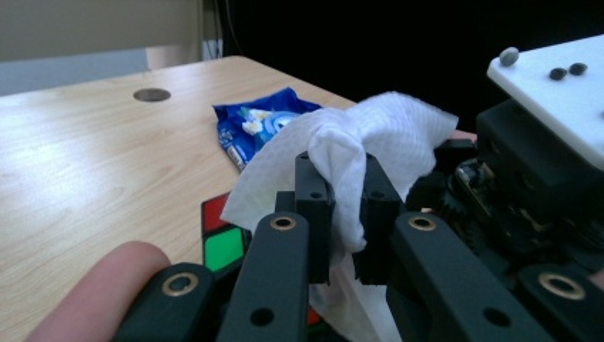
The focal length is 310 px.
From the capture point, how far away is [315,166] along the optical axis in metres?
0.092

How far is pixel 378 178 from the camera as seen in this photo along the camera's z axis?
0.089 meters

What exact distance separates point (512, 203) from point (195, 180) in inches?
10.21

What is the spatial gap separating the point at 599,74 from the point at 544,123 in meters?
0.022

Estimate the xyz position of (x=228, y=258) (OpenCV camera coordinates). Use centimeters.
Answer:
(-2.8, 3.4, 11.9)

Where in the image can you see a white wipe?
(369, 143)

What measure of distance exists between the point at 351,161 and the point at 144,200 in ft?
0.781

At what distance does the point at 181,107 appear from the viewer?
0.421 m

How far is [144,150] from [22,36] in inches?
53.26

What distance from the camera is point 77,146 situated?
318 mm

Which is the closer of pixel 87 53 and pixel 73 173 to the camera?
pixel 73 173

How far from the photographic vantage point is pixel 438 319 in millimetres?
54

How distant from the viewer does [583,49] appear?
0.342ft

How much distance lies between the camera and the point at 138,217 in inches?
10.00

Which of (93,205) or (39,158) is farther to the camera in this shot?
(39,158)

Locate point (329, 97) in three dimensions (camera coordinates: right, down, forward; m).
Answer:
(0.048, -0.124, 0.525)

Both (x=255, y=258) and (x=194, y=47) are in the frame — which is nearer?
(x=255, y=258)

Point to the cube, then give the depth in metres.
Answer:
(224, 238), 0.117 metres

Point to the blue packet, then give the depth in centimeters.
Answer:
[259,128], 33.3 centimeters

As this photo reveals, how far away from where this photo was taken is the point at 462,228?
14.2 cm
